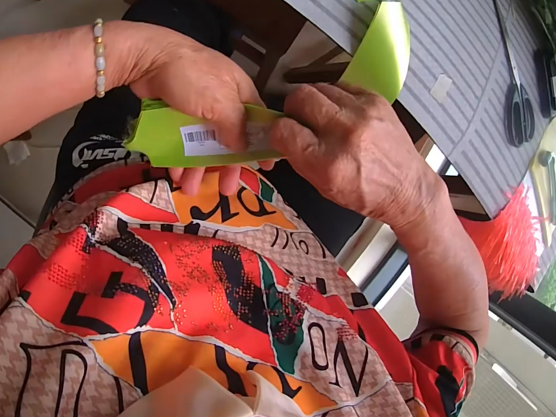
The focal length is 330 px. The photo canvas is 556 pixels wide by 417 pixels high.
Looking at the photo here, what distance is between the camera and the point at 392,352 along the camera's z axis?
0.256m

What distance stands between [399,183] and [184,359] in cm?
17.7

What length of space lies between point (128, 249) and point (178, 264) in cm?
3.4

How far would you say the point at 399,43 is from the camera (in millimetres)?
285

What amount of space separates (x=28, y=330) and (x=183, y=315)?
0.095 m

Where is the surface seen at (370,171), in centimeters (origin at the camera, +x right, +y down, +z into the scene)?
(6.0, -2.2, 20.4)

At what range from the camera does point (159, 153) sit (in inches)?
10.26

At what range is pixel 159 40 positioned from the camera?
180 mm

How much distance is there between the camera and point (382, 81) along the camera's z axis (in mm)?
304

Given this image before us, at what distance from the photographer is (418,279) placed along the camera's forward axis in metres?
0.289

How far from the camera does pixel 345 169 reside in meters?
0.199

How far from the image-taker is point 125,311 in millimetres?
157

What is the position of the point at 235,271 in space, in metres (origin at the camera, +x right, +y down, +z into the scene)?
(-0.032, 0.049, 0.247)

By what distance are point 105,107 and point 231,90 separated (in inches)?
9.89

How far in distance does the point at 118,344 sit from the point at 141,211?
12.2cm

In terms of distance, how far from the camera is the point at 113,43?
0.167 meters

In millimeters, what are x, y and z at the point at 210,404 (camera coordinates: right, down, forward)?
(-26, 96, 135)

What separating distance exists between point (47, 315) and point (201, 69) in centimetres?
17.5
